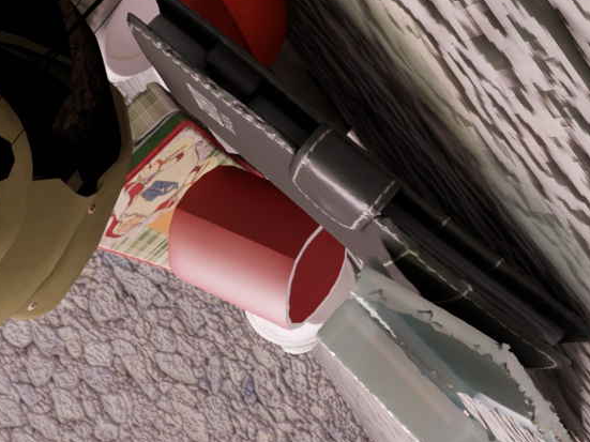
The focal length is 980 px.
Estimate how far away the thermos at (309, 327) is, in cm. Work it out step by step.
Edge pixels: (251, 328), (353, 270)
True size across the line of sight ≈ 10.7 cm
Size in pixels = √((353 − 251)² + (328 − 270)²) = 117 px
Distance = focal length × true size / size in pixels = 980 × 10.7 / 117 = 89.6 cm
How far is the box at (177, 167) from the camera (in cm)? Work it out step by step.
Edge pixels: (204, 129), (99, 248)
True size across the line of sight ≈ 11.6 cm
Size in pixels = √((204 − 99)² + (248 − 129)²) = 159 px
Distance = focal length × true size / size in pixels = 980 × 11.6 / 159 = 71.5 cm
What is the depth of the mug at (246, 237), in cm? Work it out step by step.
Edge pixels: (176, 205), (337, 283)
True size across the line of sight ≈ 12.5 cm
Size in pixels = √((337 − 176)² + (283 − 205)²) = 179 px
Distance = focal length × true size / size in pixels = 980 × 12.5 / 179 = 68.4 cm
